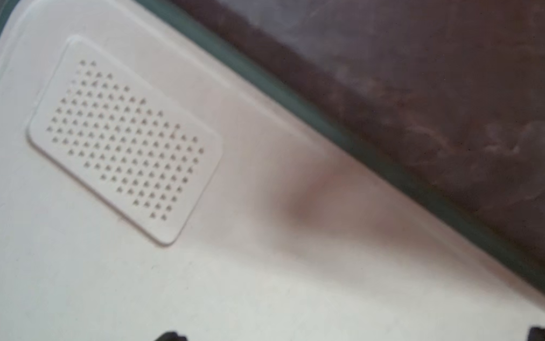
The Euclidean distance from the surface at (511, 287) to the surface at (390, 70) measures 0.080m.
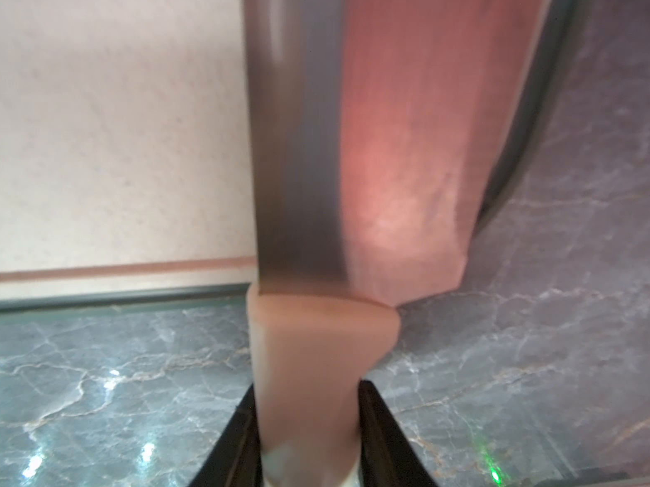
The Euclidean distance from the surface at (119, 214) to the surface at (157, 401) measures 0.076m.
